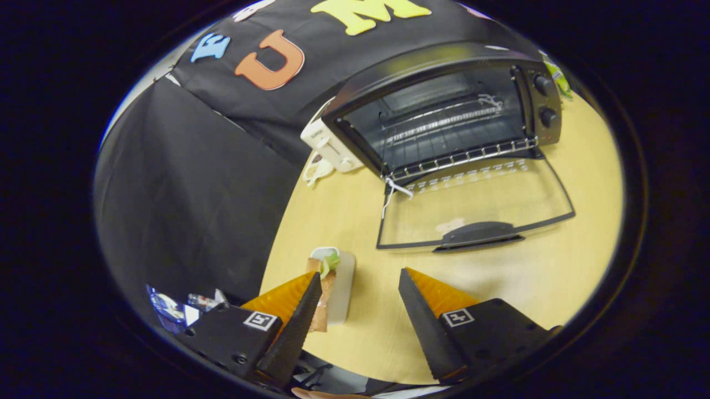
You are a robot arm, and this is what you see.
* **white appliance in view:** yes
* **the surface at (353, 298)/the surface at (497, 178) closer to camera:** the surface at (497, 178)
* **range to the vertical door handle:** not found
